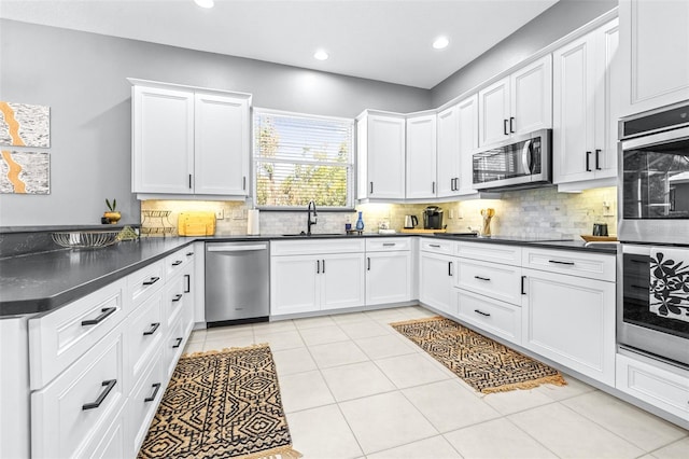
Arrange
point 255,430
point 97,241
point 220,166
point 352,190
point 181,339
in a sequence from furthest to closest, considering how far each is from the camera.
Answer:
point 352,190 > point 220,166 > point 181,339 > point 97,241 > point 255,430

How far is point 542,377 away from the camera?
227cm

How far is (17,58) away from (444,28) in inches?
171

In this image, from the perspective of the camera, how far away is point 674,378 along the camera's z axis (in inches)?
66.2

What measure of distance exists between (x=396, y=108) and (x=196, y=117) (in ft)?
8.98

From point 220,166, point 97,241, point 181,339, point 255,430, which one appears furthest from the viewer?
point 220,166

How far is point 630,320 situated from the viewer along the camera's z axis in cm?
188

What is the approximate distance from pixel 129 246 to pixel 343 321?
6.99ft

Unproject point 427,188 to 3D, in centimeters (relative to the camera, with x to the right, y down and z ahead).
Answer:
(109, -54, 431)

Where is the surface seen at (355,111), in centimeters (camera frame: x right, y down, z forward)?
(16, -163, 457)

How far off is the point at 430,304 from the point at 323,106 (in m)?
2.88

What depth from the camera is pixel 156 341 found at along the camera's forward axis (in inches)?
70.1

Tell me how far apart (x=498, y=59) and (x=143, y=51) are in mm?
4014

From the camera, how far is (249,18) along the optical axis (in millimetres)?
3285

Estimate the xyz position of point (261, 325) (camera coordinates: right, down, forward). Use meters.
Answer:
(-0.87, 1.00, 3.44)

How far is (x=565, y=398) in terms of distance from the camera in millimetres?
2021

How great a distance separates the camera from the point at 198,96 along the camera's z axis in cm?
354

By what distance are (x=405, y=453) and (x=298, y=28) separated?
3.75 meters

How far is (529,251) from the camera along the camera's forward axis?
2545mm

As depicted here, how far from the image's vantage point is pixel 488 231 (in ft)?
12.6

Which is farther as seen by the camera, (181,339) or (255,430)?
(181,339)

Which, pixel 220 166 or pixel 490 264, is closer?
pixel 490 264
